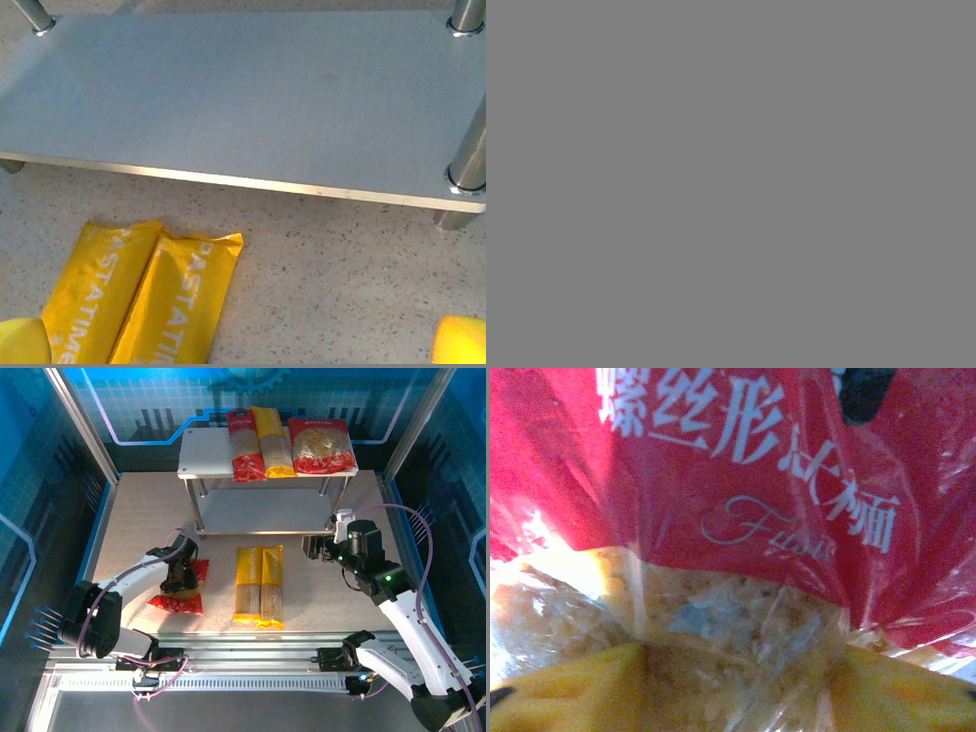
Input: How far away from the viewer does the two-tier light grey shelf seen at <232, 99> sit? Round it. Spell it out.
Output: Thirty-nine centimetres
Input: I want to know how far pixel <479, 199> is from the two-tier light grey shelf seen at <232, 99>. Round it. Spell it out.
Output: Twenty-two centimetres
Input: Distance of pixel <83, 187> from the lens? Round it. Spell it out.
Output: Forty-six centimetres
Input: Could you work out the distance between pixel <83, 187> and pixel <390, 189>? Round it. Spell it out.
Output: Thirty-one centimetres
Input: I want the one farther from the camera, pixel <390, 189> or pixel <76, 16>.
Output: Pixel <76, 16>
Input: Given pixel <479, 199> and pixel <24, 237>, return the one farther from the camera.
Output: Pixel <24, 237>
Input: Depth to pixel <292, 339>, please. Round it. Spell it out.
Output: Thirty-four centimetres
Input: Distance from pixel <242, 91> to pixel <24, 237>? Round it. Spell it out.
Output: Twenty-seven centimetres
